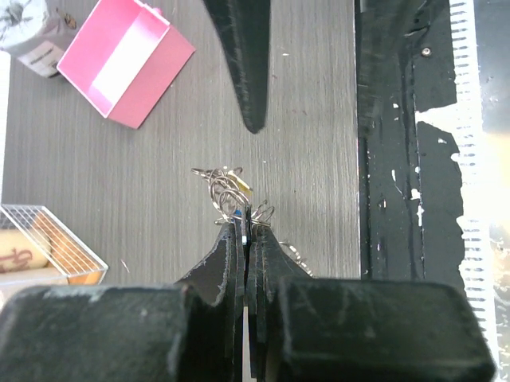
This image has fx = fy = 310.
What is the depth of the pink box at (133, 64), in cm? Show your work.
Physical size ≈ 16.7 cm
Opposite edges: (81, 27), (166, 88)
Size in the image = √((166 - 81)² + (88 - 27)²) = 105 px
Depth = focal length × physical size / size in the image = 310 × 16.7 / 105 = 49.3 cm
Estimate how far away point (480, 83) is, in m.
0.363
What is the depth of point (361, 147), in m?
0.405
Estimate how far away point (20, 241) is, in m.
0.511
